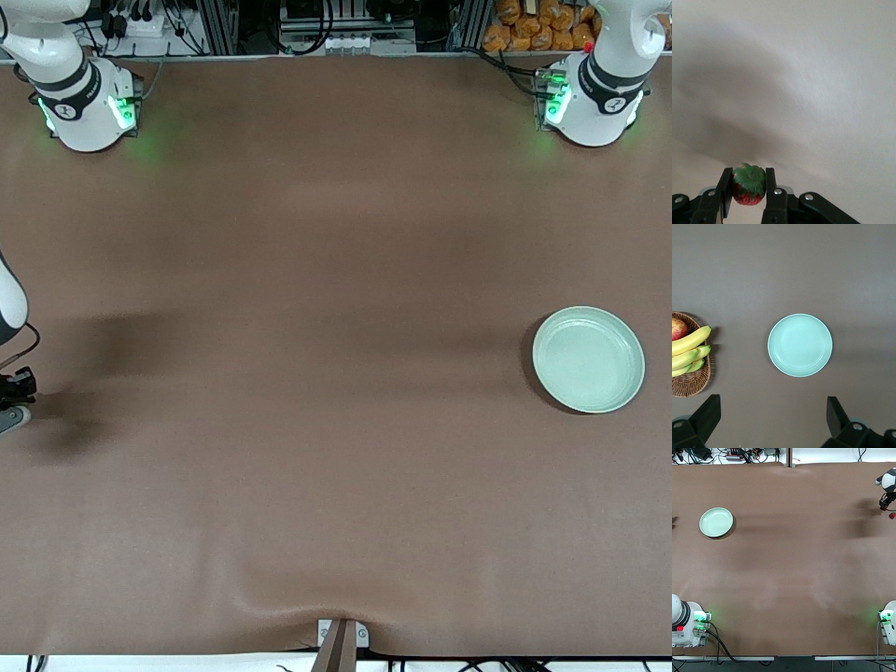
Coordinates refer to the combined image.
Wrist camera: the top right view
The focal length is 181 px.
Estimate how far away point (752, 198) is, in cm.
13.6
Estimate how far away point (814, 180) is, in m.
0.199
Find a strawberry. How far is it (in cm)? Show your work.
Position in the image: (749, 185)
Edge pixels: (749, 164), (749, 205)
Apparent span = 205 - 164 = 41 px
True span ≈ 3.1 cm
Distance = focal length × true span / apparent span = 181 × 3.1 / 41 = 13.7 cm
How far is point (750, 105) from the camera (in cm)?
18.3
